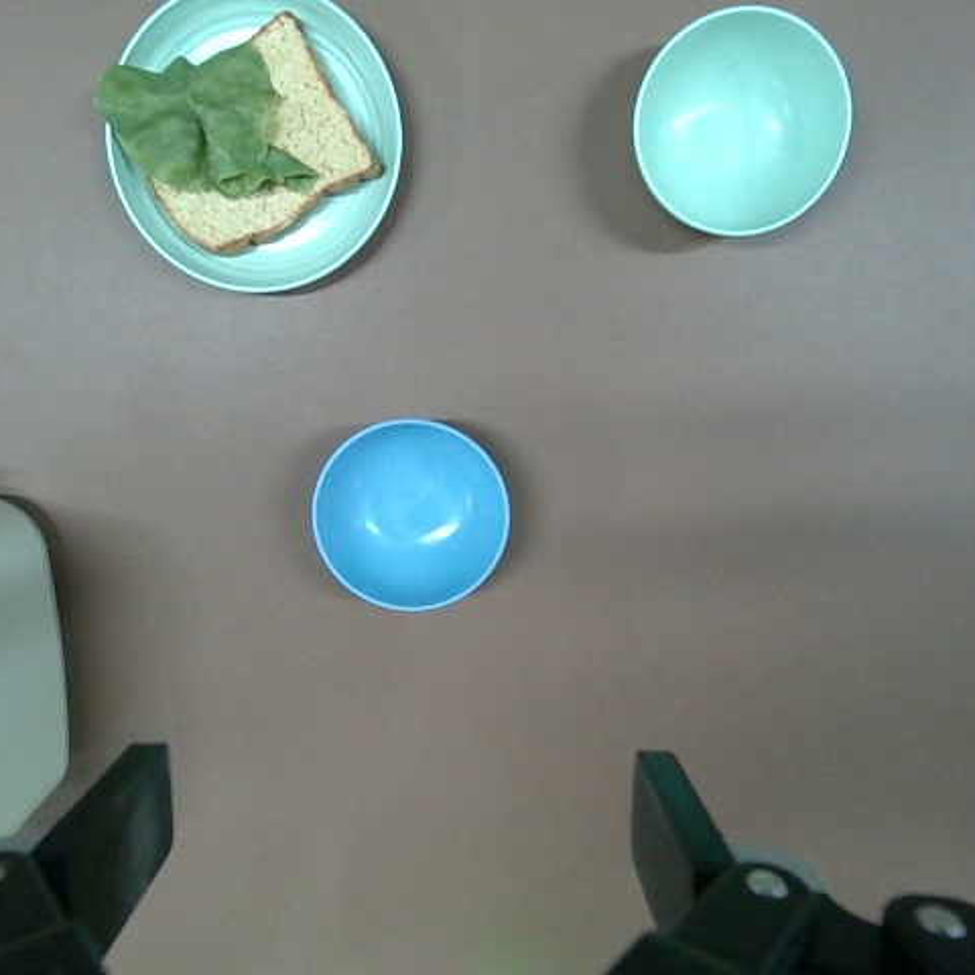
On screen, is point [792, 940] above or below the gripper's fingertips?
below
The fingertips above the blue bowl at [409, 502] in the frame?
no
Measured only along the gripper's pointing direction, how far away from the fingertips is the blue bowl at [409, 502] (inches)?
16.5
